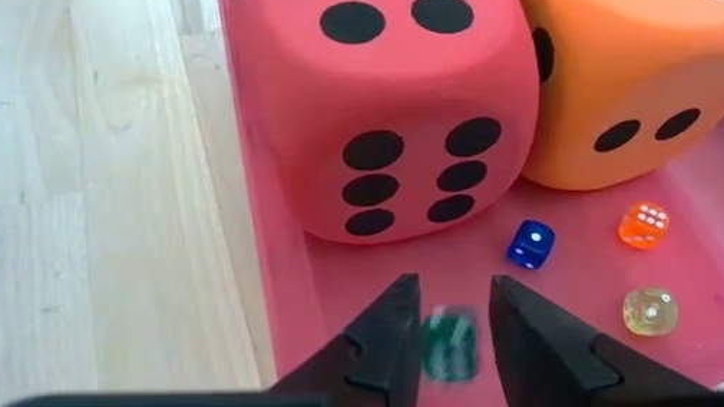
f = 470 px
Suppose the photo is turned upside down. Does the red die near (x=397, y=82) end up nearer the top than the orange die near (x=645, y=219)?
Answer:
no
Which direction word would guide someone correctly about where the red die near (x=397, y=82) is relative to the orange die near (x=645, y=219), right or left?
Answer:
left
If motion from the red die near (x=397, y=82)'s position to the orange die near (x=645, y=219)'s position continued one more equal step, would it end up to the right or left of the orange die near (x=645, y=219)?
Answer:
right
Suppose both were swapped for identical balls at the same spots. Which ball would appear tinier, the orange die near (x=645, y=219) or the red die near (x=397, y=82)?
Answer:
the orange die
